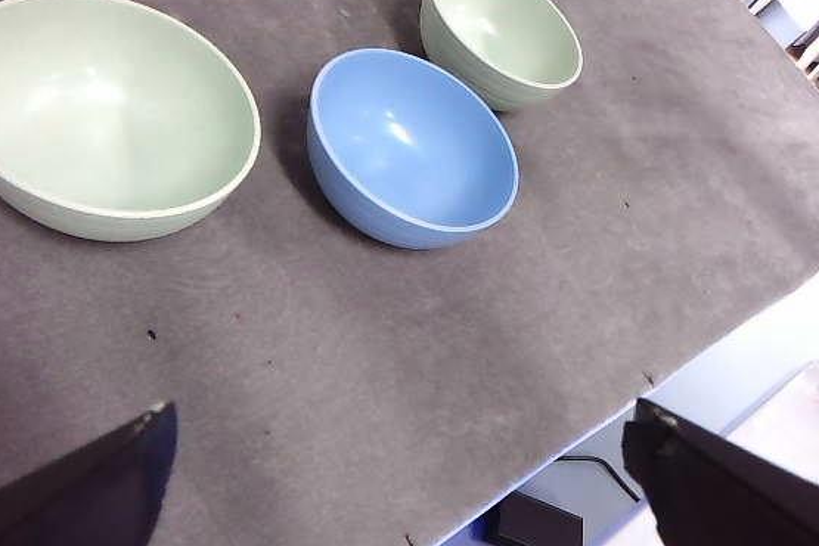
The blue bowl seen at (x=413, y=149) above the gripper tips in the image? Yes.
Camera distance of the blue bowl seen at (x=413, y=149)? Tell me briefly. Around 46.5 cm.
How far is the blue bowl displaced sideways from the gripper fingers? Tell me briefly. Close to 0.6 cm right.
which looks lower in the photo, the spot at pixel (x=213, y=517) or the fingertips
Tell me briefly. In the photo, the spot at pixel (x=213, y=517) appears lower than the fingertips.
